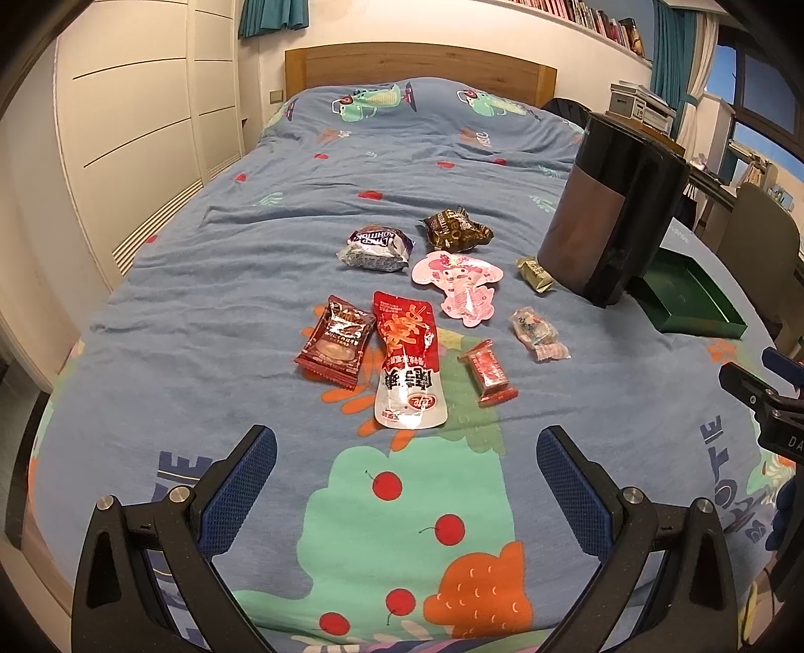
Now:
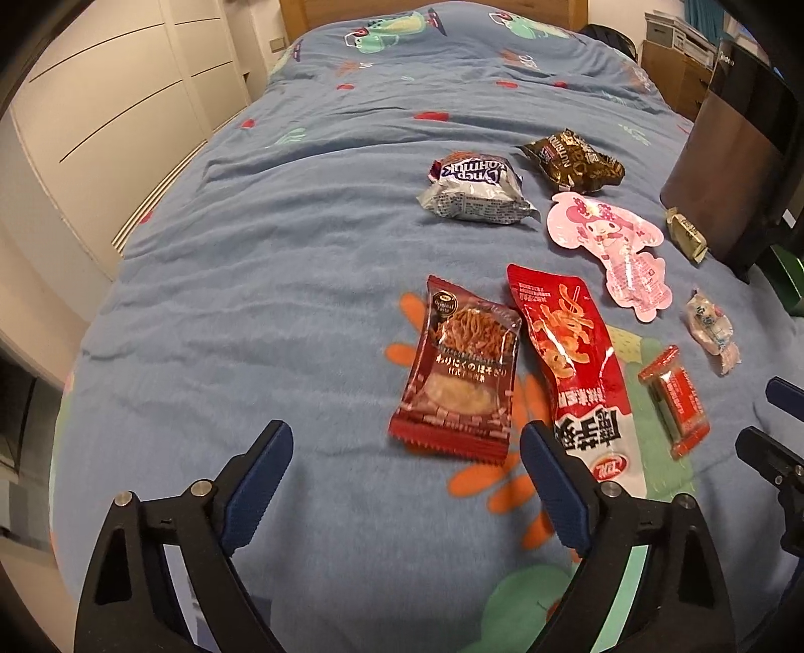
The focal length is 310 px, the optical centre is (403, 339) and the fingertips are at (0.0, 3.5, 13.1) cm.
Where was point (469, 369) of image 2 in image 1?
[341, 339]
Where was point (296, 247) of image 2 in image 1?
[264, 277]
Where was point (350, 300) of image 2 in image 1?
[290, 307]
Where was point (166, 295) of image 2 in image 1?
[173, 296]
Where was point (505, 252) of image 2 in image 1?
[381, 287]
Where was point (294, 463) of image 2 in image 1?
[242, 382]
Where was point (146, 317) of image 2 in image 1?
[157, 307]
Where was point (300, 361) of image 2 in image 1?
[256, 335]
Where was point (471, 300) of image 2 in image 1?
[350, 308]
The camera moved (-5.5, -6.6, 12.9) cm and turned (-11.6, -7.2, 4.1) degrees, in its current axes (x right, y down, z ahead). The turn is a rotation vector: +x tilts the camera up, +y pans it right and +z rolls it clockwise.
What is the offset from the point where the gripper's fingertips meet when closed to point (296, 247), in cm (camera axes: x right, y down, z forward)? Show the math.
Same point in image 1: (264, 277)
Lens distortion: small
Corrected for the turn = (264, 277) rotated by (11.6, 7.2, -4.1) degrees = (296, 222)
Disparity in y = 222 − 247 = -25 px
Pixels from centre = 222 − 339 = -117 px
Depth = (focal length × move down − pixels from centre × move ahead) / disparity = (310 × (-6.6) − (-117) × 12.9) / (-25) = (-2046 − (-1509.3)) / (-25) = -536.7 / (-25) = 21.5 cm
Right of the camera ≈ -8.1 cm
Down from the camera ≈ -6.9 cm
Offset = (right, down, depth) − fingertips = (-8.1, -6.9, 21.5) − (0.0, 3.5, 13.1) = (-8.1, -10.4, 8.4) cm
Between the fingers? no
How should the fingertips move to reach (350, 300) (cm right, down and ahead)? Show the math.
Same point in image 1: (290, 307)
Lens distortion: small
Corrected for the turn = (290, 307) rotated by (11.6, 7.2, -4.1) degrees = (325, 251)
Disparity in y = 251 − 300 = -49 px
Pixels from centre = 251 − 339 = -88 px
Depth = (focal length × move down − pixels from centre × move ahead) / disparity = (310 × (-6.6) − (-88) × 12.9) / (-49) = (-2046 − (-1135.2)) / (-49) = -910.8 / (-49) = 18.6 cm
Right of the camera = (x − centre x) × depth / focal length = (350 − 403) × 18.6 / 310 = -3.2 cm
Down from the camera = (y − centre y) × depth / focal length = (300 − 339) × 18.6 / 310 = -2.3 cm
Offset = (right, down, depth) − fingertips = (-3.2, -2.3, 18.6) − (0.0, 3.5, 13.1) = (-3.2, -5.8, 5.5) cm
Between the fingers? no
